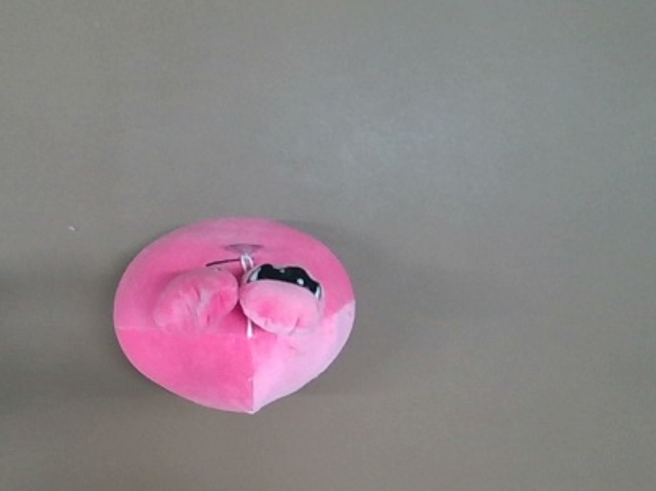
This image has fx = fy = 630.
The toy at (235,305): how wide?
16.6 cm
